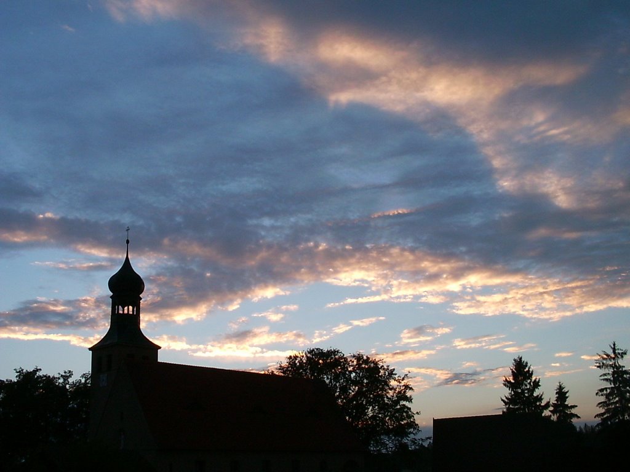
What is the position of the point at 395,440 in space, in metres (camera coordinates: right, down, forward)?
(7.99, 20.27, 71.19)

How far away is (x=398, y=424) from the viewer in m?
71.5

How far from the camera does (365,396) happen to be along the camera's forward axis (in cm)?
7362

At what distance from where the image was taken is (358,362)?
7544cm

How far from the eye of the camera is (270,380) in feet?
213

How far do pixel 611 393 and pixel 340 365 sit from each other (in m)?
27.8

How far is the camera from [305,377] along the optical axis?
72.2 metres

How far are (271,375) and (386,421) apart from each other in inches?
549

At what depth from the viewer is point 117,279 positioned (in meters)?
64.8

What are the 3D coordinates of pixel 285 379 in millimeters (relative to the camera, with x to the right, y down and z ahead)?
(-2733, 13158, 66000)

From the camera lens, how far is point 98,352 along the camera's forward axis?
62125 millimetres

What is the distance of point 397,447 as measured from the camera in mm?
70938

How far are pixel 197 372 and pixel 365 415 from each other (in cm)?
2078

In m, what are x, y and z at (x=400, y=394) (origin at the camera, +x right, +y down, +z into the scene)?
(8.68, 16.08, 72.88)

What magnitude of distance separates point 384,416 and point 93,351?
29.0 metres

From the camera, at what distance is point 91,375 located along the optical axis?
205 ft
